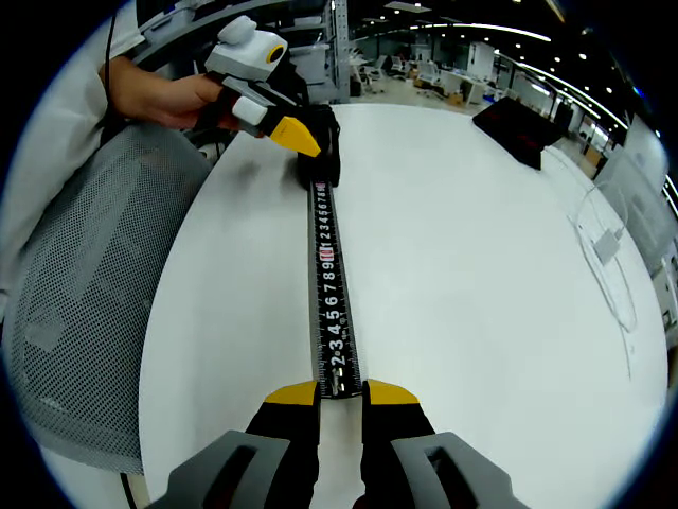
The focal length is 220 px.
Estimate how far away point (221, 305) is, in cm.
16.1
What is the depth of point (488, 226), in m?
0.203
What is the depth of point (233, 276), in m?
0.176
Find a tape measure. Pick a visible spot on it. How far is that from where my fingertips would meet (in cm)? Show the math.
Where the fingertips would meet: pixel (349, 372), depth: about 12.5 cm
Tape measure: pixel (340, 381), depth: about 11.2 cm
Ahead = object depth - fingertip depth = 11.2 - 12.5 = -1.3 cm
Right of the fingertips: about -0.5 cm
Down from the fingertips: about -0.1 cm
Straight-line distance = sqrt(ahead^2 + right^2 + down^2) = sqrt((-1.3)^2 + (-0.5)^2 + (-0.1)^2) = 1.4 cm
